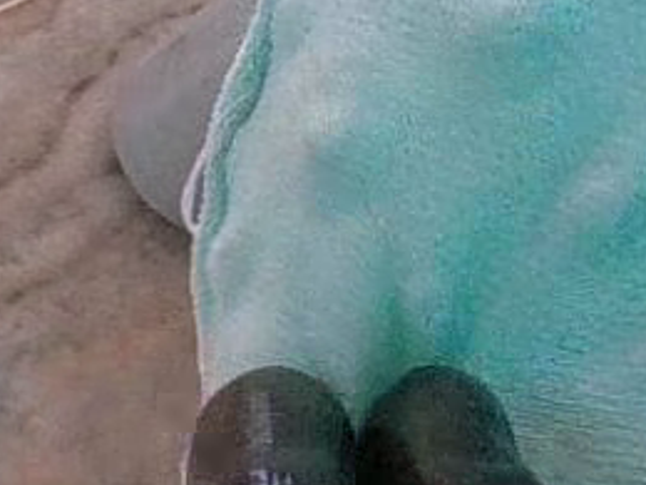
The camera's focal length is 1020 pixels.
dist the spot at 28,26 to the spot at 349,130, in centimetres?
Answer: About 38.0 cm apart.
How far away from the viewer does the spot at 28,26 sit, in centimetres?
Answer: The camera is 45.1 cm from the spot at 28,26.
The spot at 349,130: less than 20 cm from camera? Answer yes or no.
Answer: Yes
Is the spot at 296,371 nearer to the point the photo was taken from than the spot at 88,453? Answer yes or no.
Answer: Yes
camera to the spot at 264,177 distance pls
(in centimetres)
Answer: I'd say 11.4 cm.
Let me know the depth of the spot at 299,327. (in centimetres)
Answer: Roughly 10.3 cm from the viewpoint.
